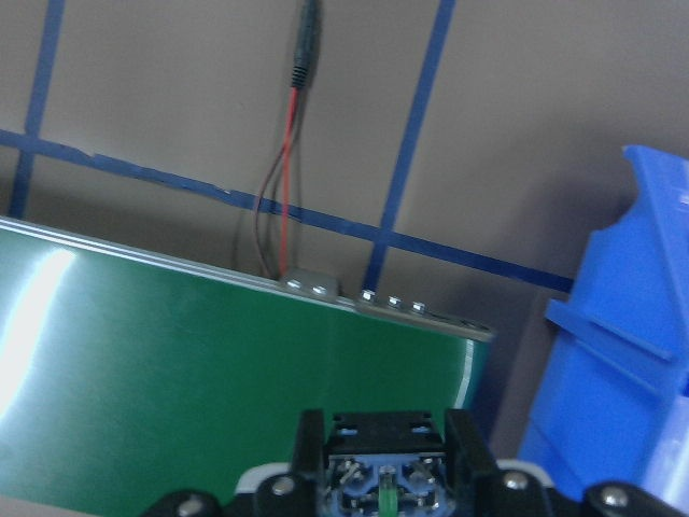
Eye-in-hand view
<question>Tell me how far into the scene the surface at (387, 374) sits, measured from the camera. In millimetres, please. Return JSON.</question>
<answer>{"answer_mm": 276}</answer>
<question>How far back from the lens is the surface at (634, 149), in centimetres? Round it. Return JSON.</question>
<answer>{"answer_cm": 29}</answer>
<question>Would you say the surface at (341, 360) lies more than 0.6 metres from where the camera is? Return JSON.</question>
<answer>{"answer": false}</answer>
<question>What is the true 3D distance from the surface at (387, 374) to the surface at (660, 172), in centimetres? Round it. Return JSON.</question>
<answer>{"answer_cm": 19}</answer>
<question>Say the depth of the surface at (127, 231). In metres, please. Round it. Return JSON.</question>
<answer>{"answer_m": 0.33}</answer>
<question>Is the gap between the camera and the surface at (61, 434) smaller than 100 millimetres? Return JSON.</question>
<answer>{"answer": false}</answer>
